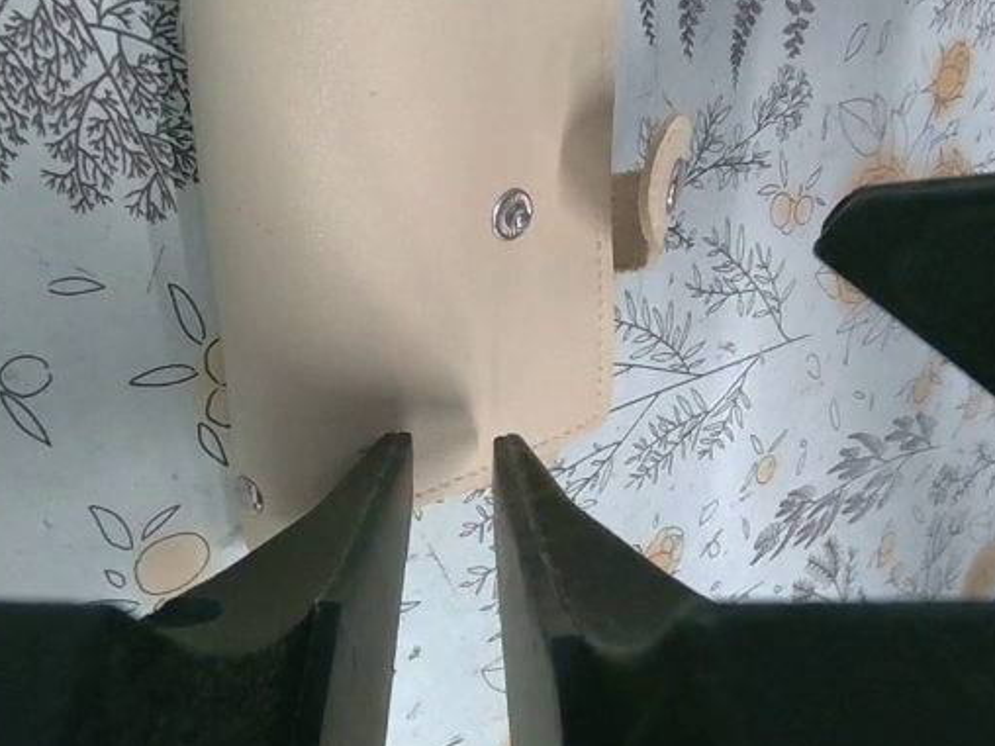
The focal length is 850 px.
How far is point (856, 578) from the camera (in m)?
0.299
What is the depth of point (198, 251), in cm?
13.3
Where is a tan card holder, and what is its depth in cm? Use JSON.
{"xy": [427, 226], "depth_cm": 13.4}
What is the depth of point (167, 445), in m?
0.138
